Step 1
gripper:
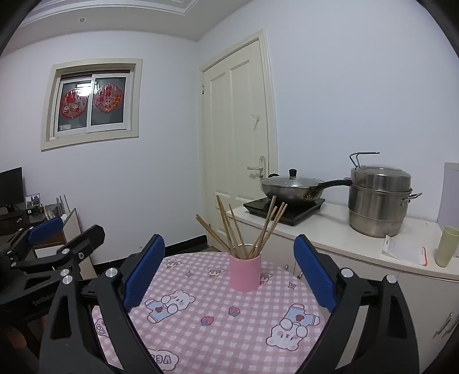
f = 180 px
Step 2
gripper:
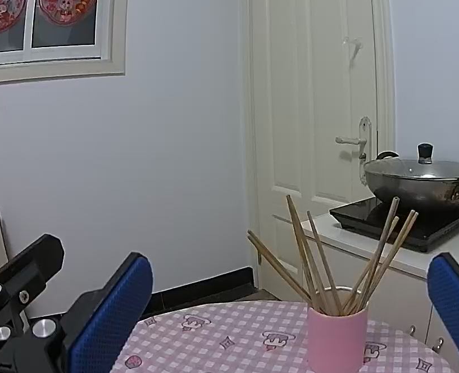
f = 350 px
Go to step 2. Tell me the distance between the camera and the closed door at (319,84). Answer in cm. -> Roughly 138.2 cm
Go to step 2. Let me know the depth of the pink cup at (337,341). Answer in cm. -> Roughly 39.5 cm
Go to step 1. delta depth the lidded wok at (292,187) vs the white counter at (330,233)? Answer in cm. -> Roughly 14.2 cm
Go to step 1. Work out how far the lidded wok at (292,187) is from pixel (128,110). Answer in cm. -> Roughly 164.4 cm
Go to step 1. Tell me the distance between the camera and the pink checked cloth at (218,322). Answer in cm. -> Roughly 30.5 cm
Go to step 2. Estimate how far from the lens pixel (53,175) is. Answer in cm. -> Roughly 152.0 cm
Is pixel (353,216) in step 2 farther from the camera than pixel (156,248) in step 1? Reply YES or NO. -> YES
